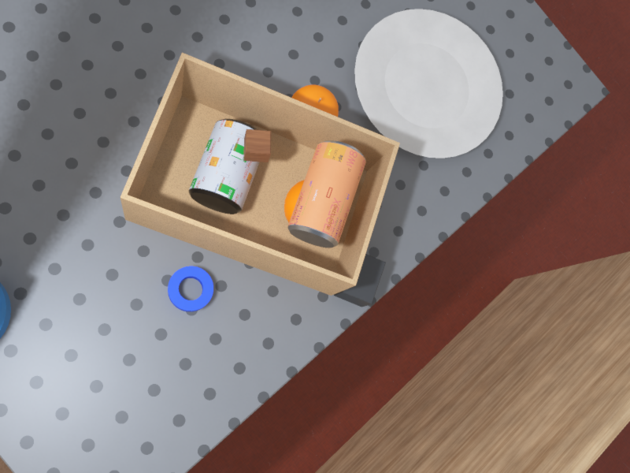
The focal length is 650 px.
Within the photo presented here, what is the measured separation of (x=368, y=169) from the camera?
950mm

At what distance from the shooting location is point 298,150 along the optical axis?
3.085 ft

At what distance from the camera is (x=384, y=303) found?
1.657 meters

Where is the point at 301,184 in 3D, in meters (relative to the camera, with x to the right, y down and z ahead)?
(-0.018, -0.070, 0.866)

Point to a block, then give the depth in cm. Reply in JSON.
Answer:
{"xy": [257, 146], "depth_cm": 81.5}

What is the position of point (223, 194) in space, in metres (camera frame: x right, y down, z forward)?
(-0.117, -0.054, 0.827)

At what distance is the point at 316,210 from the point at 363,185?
0.189m

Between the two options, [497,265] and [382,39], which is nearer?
[382,39]

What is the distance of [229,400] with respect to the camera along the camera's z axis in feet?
2.803

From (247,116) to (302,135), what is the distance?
0.082m

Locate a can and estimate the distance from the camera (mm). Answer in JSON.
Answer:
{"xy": [327, 194], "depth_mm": 781}

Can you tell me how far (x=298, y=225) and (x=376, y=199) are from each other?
12.0cm

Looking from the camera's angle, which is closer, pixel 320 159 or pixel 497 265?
pixel 320 159

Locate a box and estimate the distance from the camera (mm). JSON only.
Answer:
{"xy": [365, 283], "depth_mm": 879}

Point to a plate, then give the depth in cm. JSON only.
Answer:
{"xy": [428, 83], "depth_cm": 101.1}

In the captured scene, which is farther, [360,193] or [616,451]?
[616,451]

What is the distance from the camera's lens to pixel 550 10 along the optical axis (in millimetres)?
1956

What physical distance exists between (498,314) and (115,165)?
1.047 m

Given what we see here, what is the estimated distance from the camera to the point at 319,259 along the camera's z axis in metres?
0.917

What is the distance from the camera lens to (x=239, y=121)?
0.852 meters

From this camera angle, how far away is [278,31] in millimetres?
973
